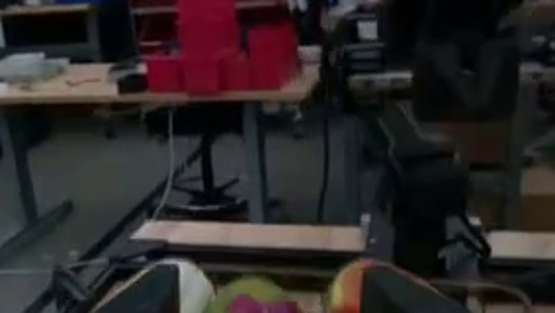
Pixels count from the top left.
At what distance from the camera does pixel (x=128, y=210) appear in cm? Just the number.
330

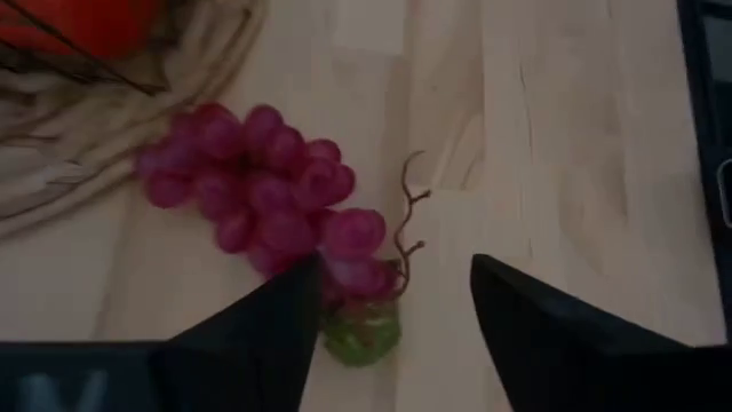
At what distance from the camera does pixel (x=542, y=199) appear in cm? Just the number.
21

